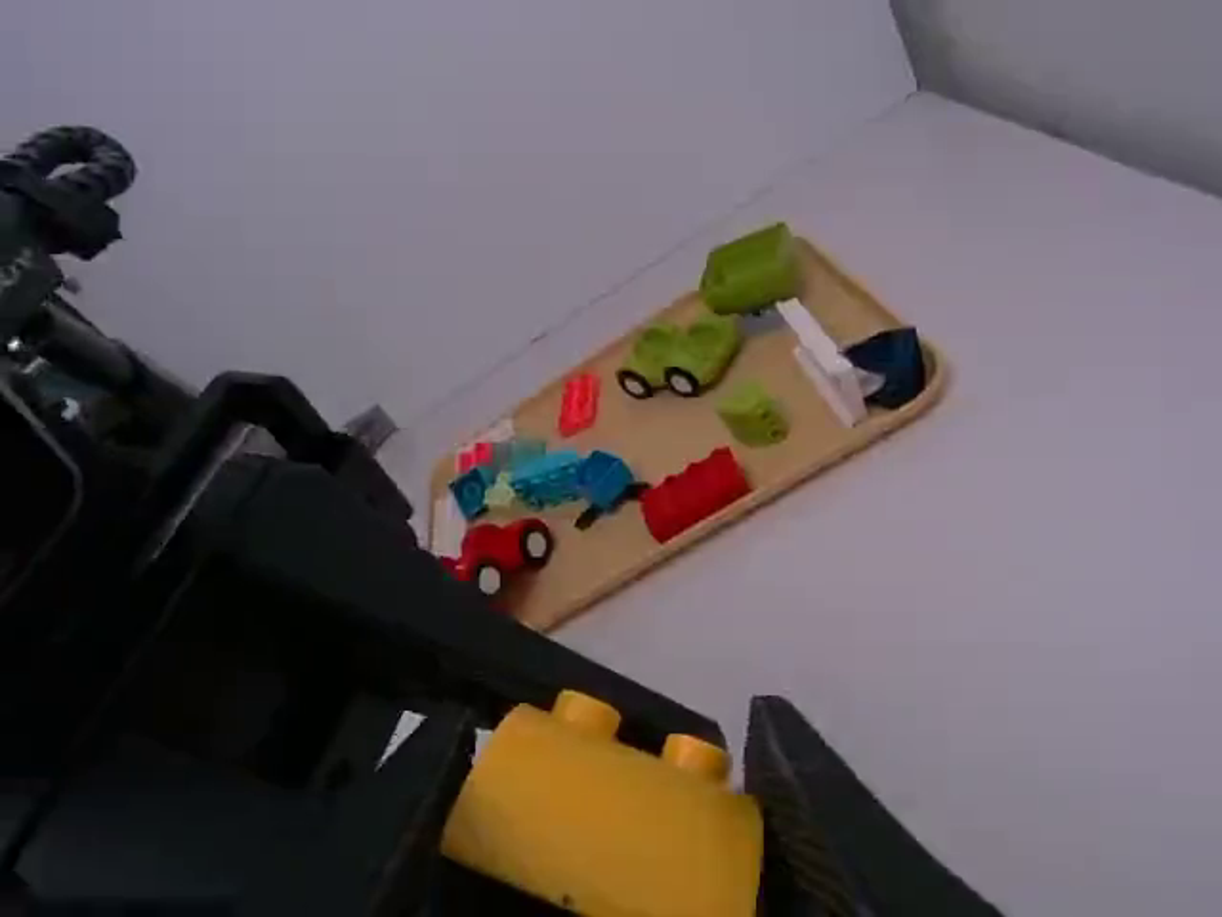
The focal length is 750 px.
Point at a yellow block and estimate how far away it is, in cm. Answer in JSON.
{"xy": [602, 824], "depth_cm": 8.0}
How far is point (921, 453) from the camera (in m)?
0.400
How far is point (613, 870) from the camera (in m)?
0.077
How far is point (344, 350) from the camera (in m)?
0.774
